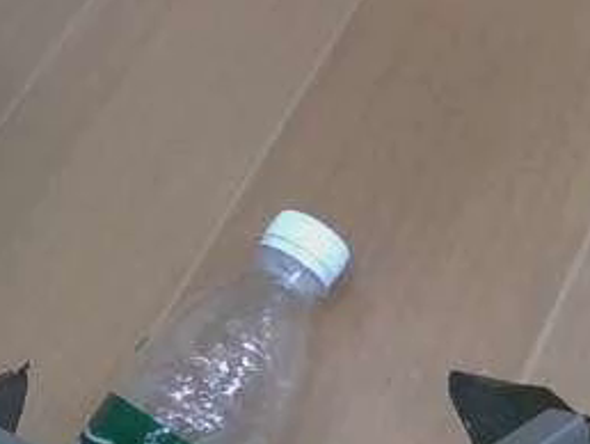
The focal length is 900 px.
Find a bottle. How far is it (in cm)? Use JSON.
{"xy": [204, 394], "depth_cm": 31.2}
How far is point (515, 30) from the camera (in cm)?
40.4
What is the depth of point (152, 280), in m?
0.394
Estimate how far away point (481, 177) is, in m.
0.374
